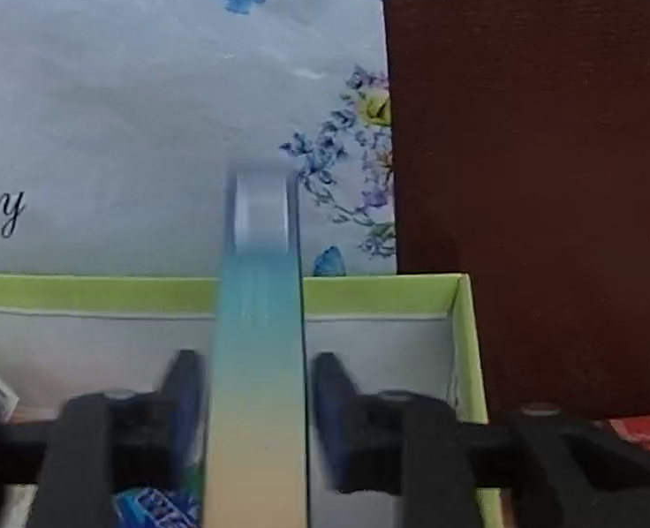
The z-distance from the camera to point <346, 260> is 267 millimeters.
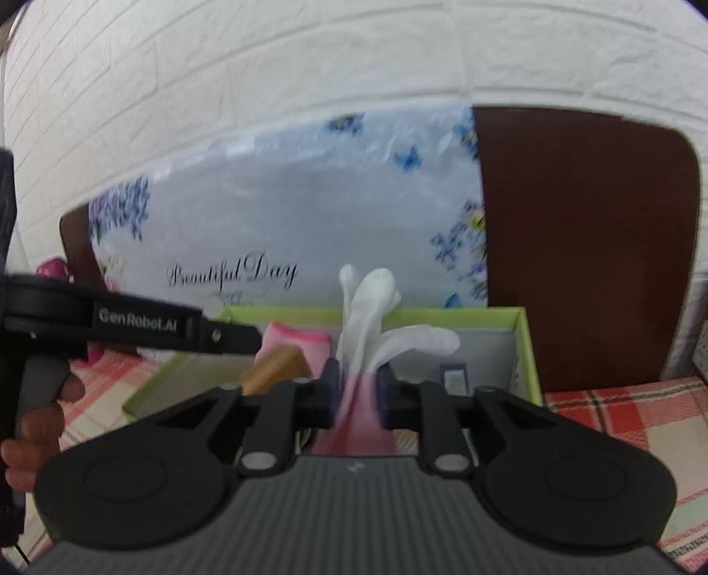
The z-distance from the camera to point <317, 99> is 236 millimeters.
